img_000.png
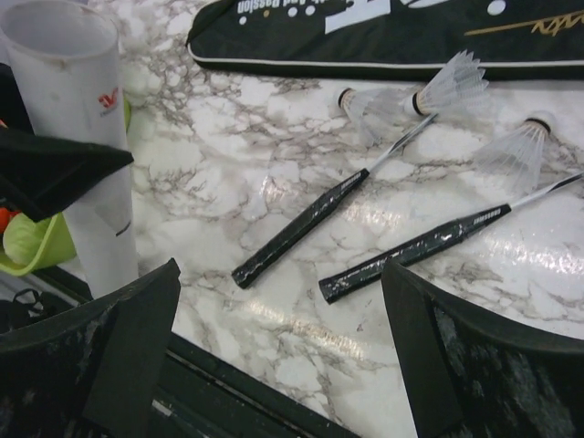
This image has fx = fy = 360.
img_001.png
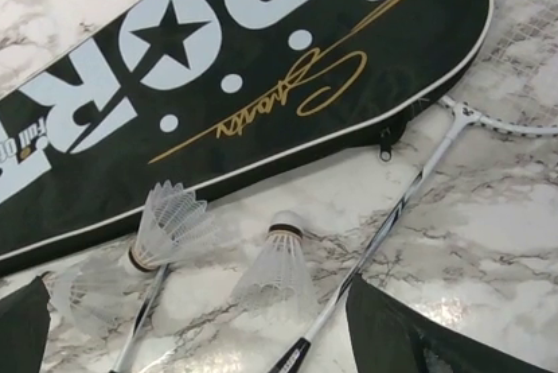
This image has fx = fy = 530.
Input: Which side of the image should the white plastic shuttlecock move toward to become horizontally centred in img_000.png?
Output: left
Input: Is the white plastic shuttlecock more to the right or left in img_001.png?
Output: left
